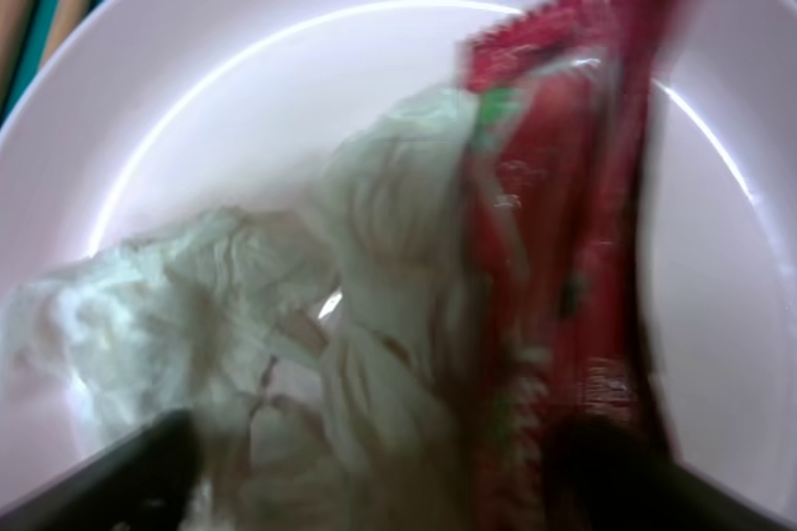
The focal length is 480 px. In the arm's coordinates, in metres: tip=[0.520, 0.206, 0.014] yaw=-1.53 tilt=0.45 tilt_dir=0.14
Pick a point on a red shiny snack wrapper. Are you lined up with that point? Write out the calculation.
Red shiny snack wrapper: pixel (560, 65)
Spot straight below the gripper: (382, 439)
Gap right in the picture ~ 0.035 m
Gap up in the picture ~ 0.074 m
Picture right, in the arm's axes = (cos(yaw), sin(yaw)) = (cos(-1.53), sin(-1.53)) = (0.041, -0.999)
Picture up, in the arm's axes = (-sin(yaw), cos(yaw)) = (0.999, 0.041)
Move = gap right * picture right + gap up * picture up = 0.035 * (0.041, -0.999) + 0.074 * (0.999, 0.041) = (0.075, -0.032) m
Target = tip + move = (0.520, 0.206) + (0.075, -0.032) = (0.595, 0.174) m
Length of the move = sqrt(0.075**2 + (-0.032)**2) = 0.082 m
Lined up (within 0.02 m)? 0.082 >= 0.02, so no
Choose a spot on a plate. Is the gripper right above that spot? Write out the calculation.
Plate: pixel (197, 101)
Spot straight below the gripper: (382, 439)
Gap right in the picture ~ -0.042 m
Gap up in the picture ~ 0.071 m
Picture right, in the arm's axes = (cos(yaw), sin(yaw)) = (cos(-1.53), sin(-1.53)) = (0.041, -0.999)
Picture up, in the arm's axes = (-sin(yaw), cos(yaw)) = (0.999, 0.041)
Move = gap right * picture right + gap up * picture up = -0.042 * (0.041, -0.999) + 0.071 * (0.999, 0.041) = (0.069, 0.045) m
Target = tip + move = (0.520, 0.206) + (0.069, 0.045) = (0.589, 0.251) m
Length of the move = sqrt(0.069**2 + 0.045**2) = 0.082 m
Lined up (within 0.02 m)? 0.082 >= 0.02, so no
